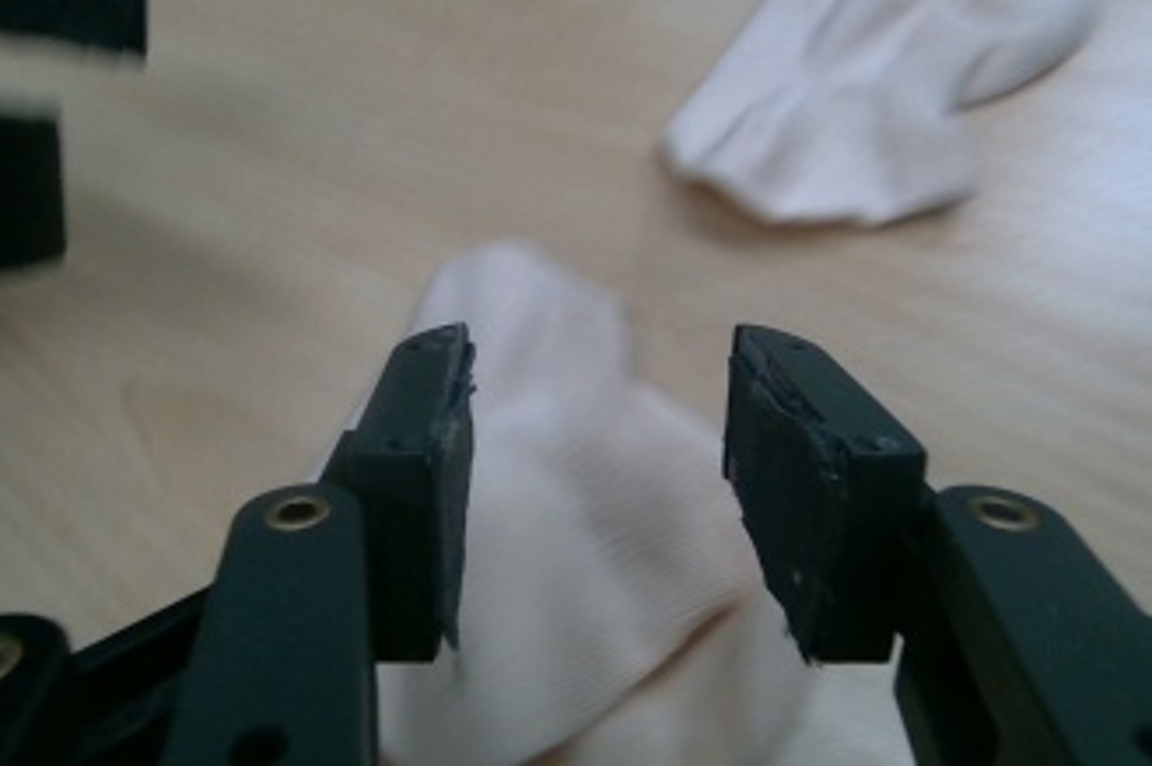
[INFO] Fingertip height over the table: 4.1 centimeters
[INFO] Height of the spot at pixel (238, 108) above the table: 0.0 centimeters
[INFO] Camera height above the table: 13.6 centimeters
